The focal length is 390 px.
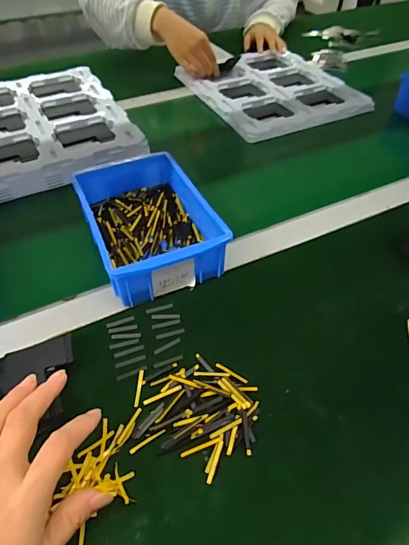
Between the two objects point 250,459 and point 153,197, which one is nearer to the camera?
point 250,459

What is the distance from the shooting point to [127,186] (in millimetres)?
540

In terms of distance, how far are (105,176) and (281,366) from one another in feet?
1.08

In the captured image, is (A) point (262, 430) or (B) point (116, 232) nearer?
(A) point (262, 430)

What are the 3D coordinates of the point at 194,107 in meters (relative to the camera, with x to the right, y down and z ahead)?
(-0.023, -0.374, 0.894)

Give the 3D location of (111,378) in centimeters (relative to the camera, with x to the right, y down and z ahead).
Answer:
(-8.8, 9.9, 36.9)

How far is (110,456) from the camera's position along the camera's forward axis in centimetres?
32.2

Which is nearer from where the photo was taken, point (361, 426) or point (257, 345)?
point (361, 426)

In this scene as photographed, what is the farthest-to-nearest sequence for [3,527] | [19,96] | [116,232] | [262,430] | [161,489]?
[19,96] → [116,232] → [262,430] → [161,489] → [3,527]

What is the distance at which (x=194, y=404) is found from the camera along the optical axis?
350 millimetres

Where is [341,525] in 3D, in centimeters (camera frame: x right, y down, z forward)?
(10.1, 18.6, 28.9)

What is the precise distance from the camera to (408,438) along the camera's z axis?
326 mm

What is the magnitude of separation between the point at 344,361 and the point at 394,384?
0.05 m

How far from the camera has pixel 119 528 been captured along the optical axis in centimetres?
28.8

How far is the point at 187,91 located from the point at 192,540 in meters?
0.76

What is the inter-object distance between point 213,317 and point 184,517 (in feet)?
0.61

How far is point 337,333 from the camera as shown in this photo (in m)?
0.41

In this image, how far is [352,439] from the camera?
0.33m

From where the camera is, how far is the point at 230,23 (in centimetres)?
120.7

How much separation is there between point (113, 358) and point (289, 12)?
3.739 ft

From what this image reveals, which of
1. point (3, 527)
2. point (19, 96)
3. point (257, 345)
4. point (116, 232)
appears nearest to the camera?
point (3, 527)

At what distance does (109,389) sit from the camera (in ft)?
1.18

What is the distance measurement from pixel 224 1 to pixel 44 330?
44.97 inches
